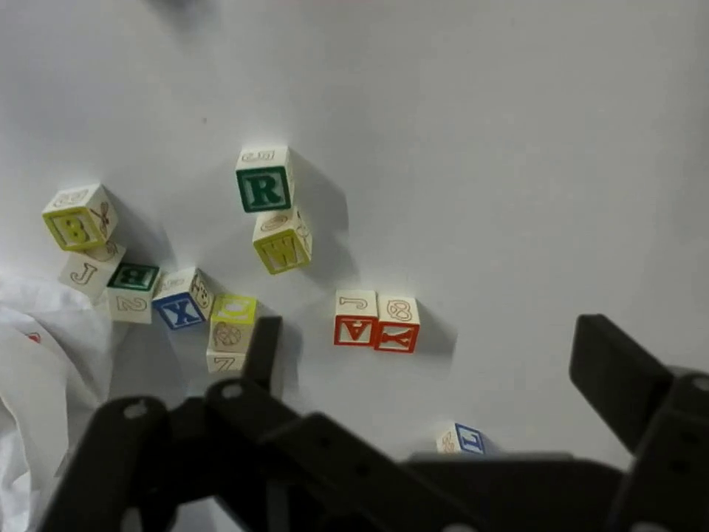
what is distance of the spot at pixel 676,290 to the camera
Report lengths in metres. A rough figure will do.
About 0.42 metres.
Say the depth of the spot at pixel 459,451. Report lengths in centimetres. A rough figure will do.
About 50 centimetres.
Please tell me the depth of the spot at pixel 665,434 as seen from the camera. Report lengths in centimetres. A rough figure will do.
About 10 centimetres.
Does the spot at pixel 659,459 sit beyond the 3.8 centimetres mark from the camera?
Yes.
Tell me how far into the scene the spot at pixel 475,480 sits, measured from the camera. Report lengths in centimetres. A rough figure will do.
About 9 centimetres.
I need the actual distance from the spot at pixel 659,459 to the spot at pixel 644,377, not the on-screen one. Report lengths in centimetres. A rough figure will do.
About 5 centimetres.
